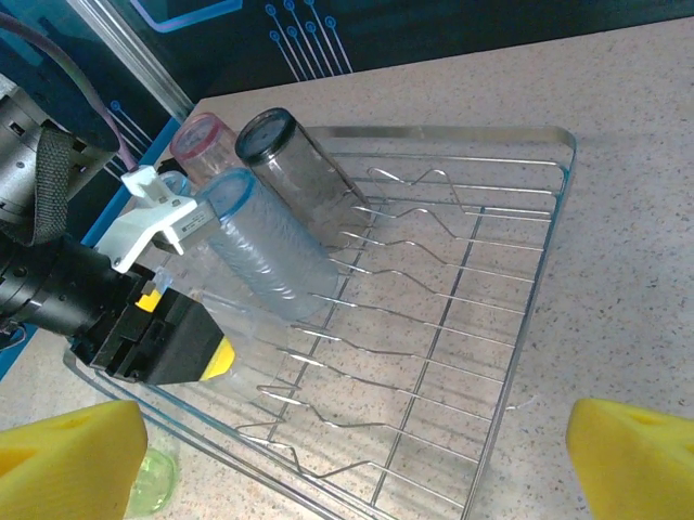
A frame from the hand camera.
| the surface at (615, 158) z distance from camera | 40.5 centimetres |
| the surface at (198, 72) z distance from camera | 82.2 centimetres |
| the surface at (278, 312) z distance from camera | 42.0 centimetres |
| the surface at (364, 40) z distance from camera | 63.2 centimetres |
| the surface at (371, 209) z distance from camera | 50.0 centimetres |
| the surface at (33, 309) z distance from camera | 23.0 centimetres |
